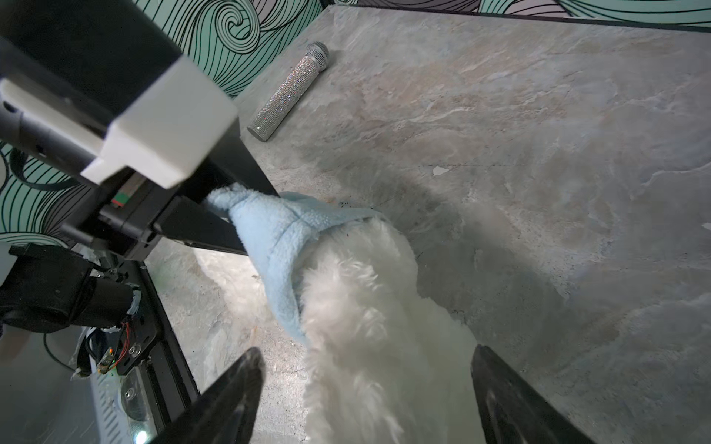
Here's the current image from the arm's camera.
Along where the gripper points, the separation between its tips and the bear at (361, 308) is 2.4 cm.
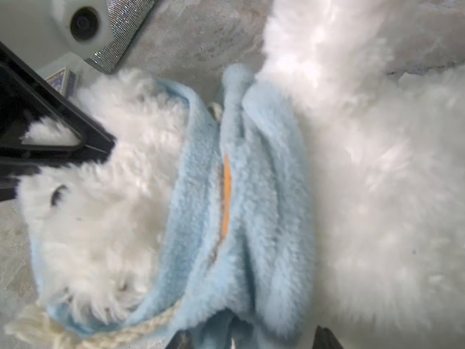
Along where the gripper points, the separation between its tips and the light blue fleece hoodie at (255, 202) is 1.6 cm.
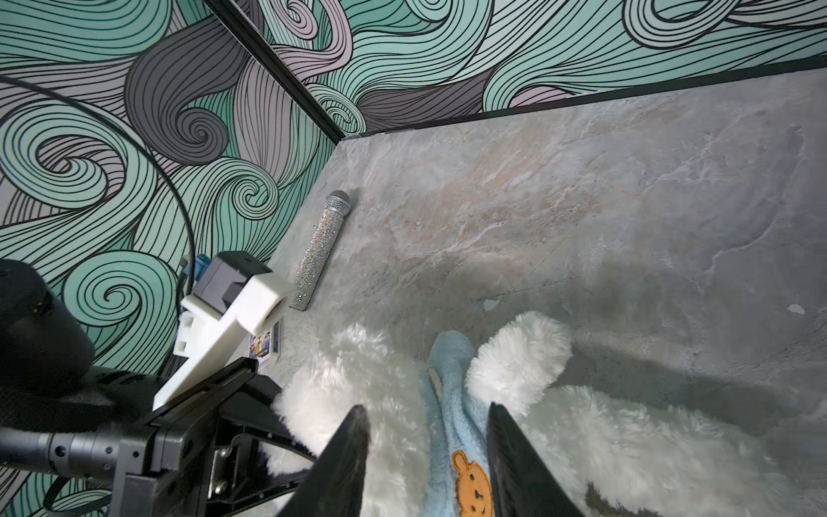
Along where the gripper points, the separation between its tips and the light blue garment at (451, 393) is 7.5 cm.
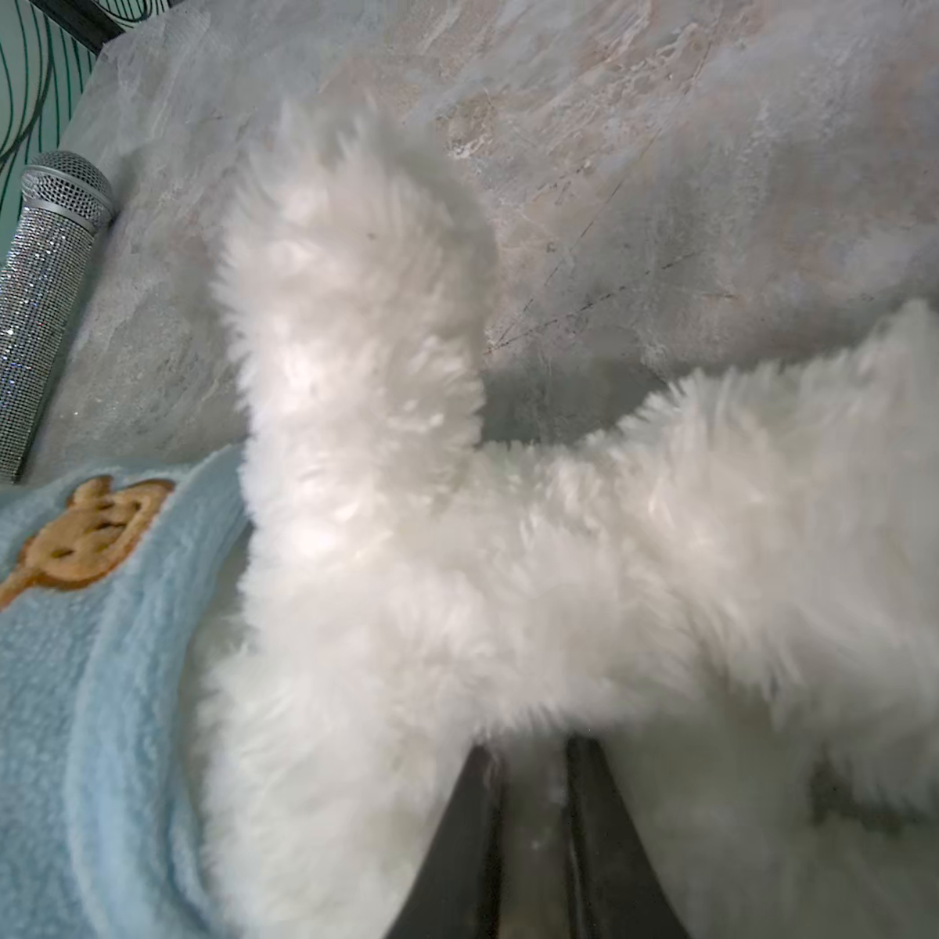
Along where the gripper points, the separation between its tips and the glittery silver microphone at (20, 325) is 29.0 cm.
